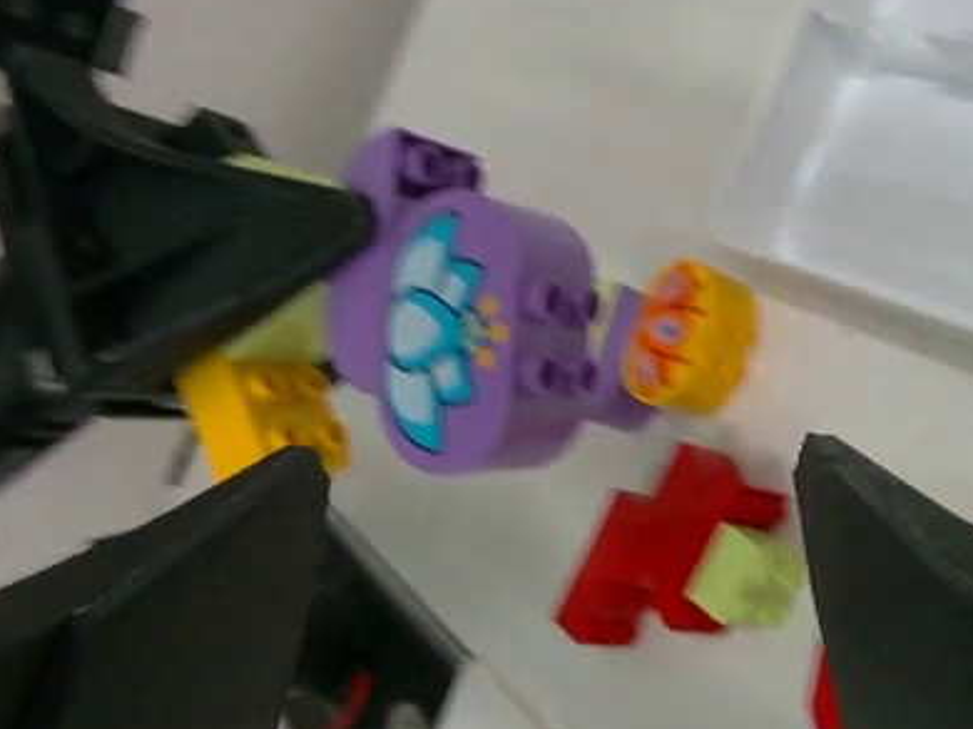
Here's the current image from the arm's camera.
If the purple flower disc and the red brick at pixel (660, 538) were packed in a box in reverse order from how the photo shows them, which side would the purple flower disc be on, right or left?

Right.

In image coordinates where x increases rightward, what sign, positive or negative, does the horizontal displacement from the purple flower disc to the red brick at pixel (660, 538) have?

Positive.

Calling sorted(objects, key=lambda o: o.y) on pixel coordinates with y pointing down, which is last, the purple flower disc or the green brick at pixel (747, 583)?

The green brick.

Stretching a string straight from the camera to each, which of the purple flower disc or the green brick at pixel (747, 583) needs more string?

The green brick.

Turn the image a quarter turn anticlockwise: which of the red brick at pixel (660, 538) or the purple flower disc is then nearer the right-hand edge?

The red brick.

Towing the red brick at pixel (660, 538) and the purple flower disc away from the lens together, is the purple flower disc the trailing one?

Yes.

